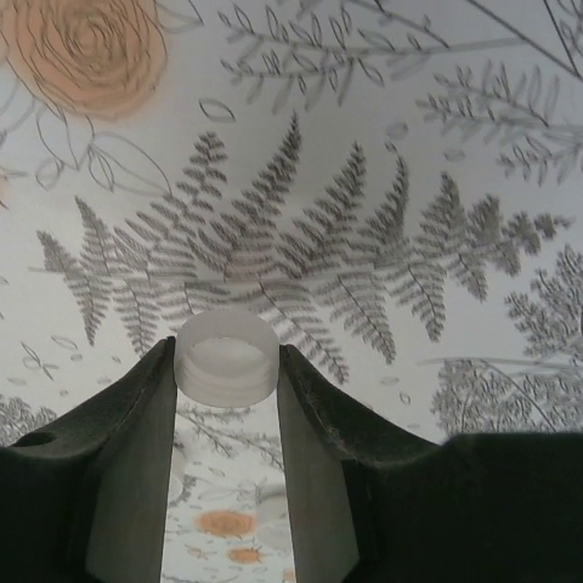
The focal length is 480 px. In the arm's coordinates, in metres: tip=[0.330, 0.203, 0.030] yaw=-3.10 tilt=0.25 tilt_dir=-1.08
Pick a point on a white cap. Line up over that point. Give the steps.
White cap: pixel (226, 352)
Going straight down, the gripper lands at: (227, 351)
Gap right in the picture ≈ 0.000 m
Gap up in the picture ≈ 0.006 m
Picture right, in the arm's axes = (cos(yaw), sin(yaw)) = (cos(-3.10), sin(-3.10)) = (-0.999, -0.042)
Picture up, in the arm's axes = (-sin(yaw), cos(yaw)) = (0.042, -0.999)
Move = gap right × picture right + gap up × picture up = 0.000 × (-0.999, -0.042) + 0.006 × (0.042, -0.999) = (0.000, -0.006) m
New position = tip + move = (0.330, 0.203) + (0.000, -0.006) = (0.330, 0.197) m
Length of the move = √(0.000² + (-0.006)²) = 0.006 m
Lined up before the move (within 0.02 m)? 0.006 < 0.02, so yes
